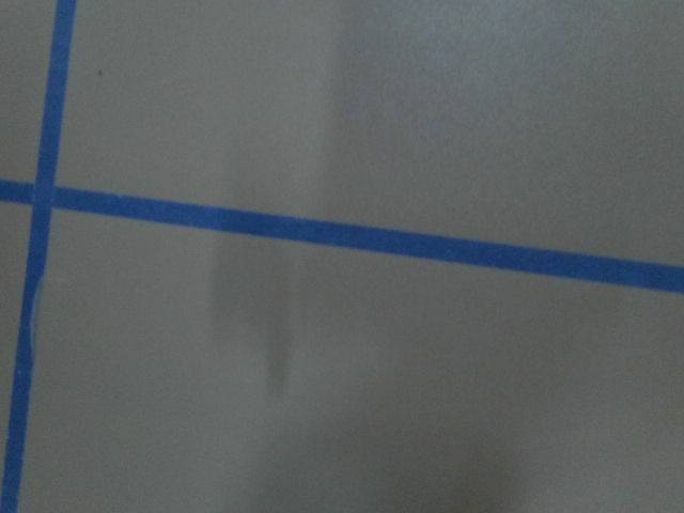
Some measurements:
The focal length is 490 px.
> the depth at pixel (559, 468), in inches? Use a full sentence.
The estimated depth of pixel (559, 468) from the camera is 8.0 in.
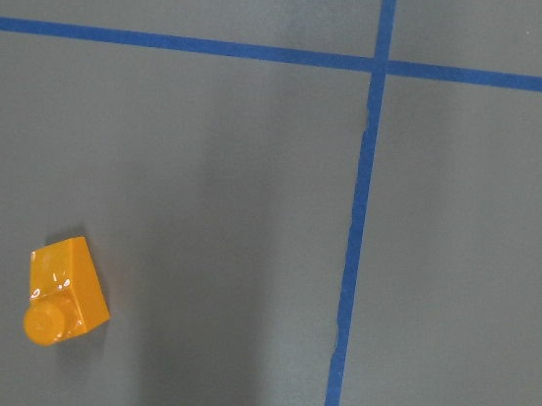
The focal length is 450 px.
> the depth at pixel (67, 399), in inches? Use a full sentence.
The estimated depth of pixel (67, 399) from the camera is 13.2 in.
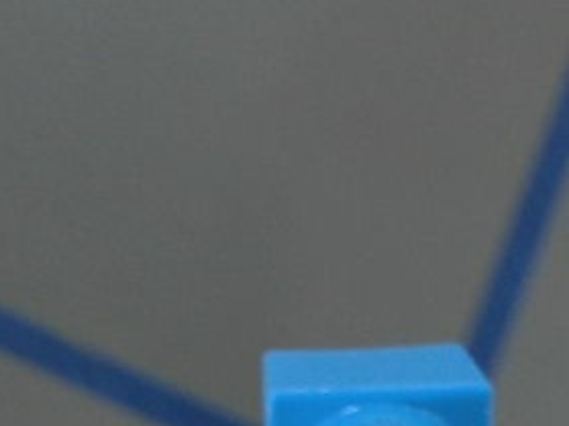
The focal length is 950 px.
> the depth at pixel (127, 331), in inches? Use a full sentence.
The estimated depth of pixel (127, 331) from the camera is 9.5 in.
